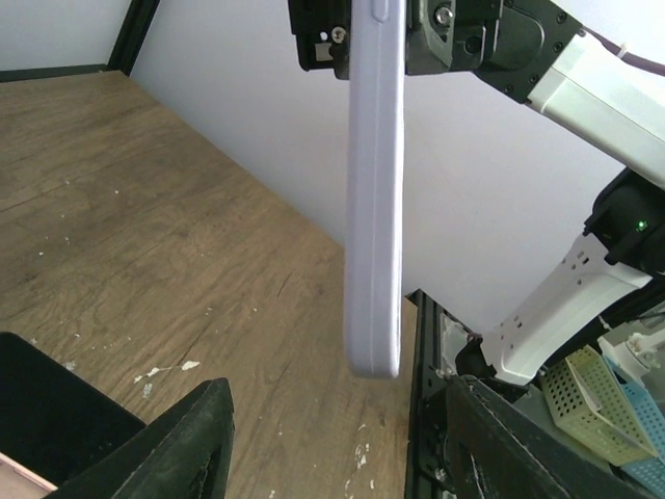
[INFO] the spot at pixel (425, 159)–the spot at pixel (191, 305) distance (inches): 19
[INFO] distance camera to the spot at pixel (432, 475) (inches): 20
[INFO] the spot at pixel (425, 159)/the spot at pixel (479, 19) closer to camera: spot at pixel (479, 19)
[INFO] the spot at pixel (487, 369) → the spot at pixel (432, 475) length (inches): 6
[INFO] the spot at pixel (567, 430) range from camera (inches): 32
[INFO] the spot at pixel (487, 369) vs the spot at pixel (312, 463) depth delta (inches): 3
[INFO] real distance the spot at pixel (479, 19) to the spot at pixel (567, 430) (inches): 35
